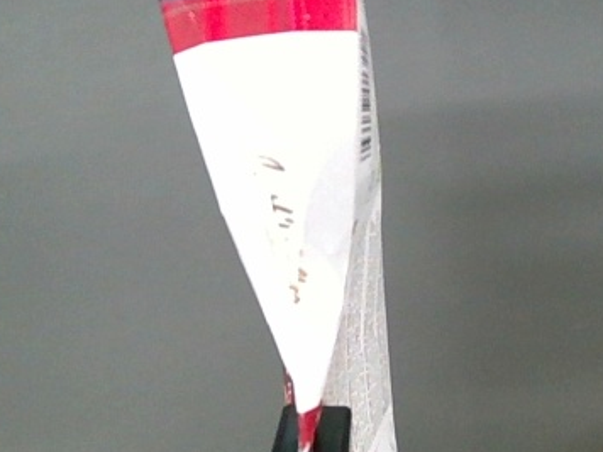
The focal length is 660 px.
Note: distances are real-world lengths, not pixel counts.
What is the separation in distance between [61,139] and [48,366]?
0.215 m

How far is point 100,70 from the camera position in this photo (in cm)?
56.3

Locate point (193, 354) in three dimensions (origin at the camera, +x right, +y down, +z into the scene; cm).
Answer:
(-9.8, 11.9, 61.9)

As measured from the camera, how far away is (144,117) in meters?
0.569

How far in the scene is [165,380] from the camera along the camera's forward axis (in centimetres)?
62.8

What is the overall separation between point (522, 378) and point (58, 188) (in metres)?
0.451

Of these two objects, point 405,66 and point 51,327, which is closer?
point 405,66

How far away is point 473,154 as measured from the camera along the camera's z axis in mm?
550

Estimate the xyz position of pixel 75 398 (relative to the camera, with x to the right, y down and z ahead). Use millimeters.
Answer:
(-213, 164, 641)

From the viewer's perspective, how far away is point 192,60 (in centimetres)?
13.6

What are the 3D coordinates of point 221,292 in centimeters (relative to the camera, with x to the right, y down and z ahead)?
(-7.1, 6.0, 60.1)

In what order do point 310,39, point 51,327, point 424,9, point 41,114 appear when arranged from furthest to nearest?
point 51,327 > point 41,114 > point 424,9 > point 310,39

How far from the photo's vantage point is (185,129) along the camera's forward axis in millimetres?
568

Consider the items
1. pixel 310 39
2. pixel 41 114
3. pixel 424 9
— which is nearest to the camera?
pixel 310 39

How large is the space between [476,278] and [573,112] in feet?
0.541

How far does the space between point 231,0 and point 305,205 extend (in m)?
0.044

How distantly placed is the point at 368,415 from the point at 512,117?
431 mm

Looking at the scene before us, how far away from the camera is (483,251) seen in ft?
1.870

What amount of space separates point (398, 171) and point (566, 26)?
0.181 meters

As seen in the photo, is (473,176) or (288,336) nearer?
(288,336)

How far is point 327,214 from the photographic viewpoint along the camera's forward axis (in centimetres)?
13.5

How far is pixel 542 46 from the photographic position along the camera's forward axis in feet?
1.718

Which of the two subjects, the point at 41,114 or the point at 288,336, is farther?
the point at 41,114
